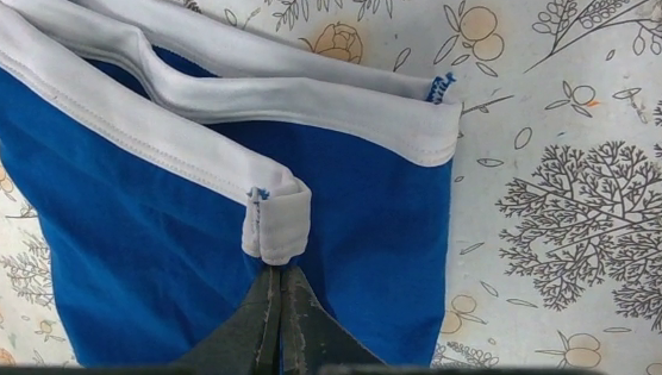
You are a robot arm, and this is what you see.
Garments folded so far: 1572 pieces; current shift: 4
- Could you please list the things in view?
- A blue cloth item with white edging, a surface with a printed plant pattern, and dark gripper fingers are in view.
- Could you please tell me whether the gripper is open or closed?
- Closed, pinching the fabric
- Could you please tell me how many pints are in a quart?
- Two pints
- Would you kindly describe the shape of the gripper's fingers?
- The fingers are wedge-like, narrowing towards their tips.
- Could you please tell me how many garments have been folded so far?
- 1572 pieces
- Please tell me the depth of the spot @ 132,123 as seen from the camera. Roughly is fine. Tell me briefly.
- 179 millimetres from the camera.
